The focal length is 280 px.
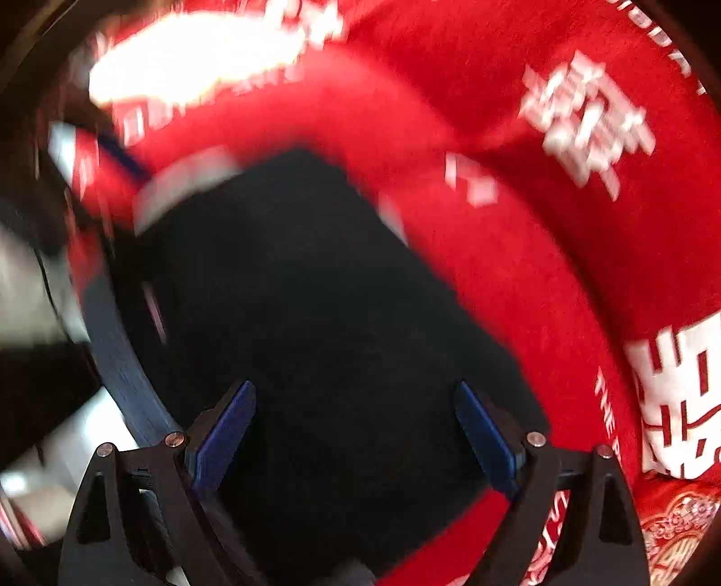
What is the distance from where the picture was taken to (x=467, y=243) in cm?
23.6

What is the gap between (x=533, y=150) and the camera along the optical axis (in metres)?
0.271

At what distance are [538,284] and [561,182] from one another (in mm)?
164

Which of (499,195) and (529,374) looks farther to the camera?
(499,195)

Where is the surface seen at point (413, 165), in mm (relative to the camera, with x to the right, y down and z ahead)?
(64, -149, 263)

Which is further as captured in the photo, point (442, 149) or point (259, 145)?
point (442, 149)

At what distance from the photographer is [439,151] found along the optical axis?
28.7 centimetres

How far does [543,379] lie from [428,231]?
17.8 centimetres

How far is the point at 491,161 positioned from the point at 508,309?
0.781ft

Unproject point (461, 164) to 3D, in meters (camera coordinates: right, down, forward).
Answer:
(0.132, -0.173, 0.288)

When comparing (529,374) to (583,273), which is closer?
(529,374)

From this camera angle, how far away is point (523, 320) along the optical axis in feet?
0.736

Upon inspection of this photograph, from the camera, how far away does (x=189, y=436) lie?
0.072m

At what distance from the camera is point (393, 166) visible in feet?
0.834

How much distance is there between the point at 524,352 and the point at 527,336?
0.017 meters

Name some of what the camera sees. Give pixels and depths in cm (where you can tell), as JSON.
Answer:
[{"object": "pants", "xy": [316, 316]}, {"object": "blanket", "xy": [541, 226], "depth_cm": 28.7}]

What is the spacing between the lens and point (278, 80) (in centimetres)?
24.2

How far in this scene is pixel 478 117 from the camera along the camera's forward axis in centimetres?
31.2
